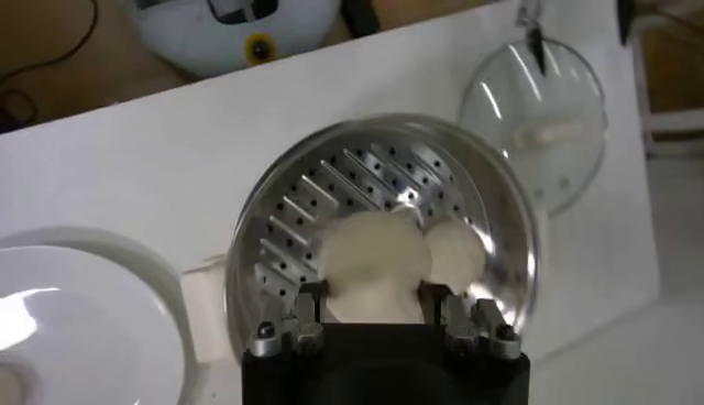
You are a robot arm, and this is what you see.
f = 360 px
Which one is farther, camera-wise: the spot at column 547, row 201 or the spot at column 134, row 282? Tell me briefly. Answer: Looks like the spot at column 547, row 201.
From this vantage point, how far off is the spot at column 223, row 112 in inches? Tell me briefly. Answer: Around 18.4 inches.
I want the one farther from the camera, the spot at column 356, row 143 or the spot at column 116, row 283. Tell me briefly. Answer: The farther one is the spot at column 116, row 283.
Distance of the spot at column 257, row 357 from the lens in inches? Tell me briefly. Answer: About 5.4 inches from the camera.
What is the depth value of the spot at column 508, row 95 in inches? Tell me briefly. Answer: Approximately 22.6 inches.
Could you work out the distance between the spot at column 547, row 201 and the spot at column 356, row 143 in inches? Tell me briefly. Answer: ~16.6 inches
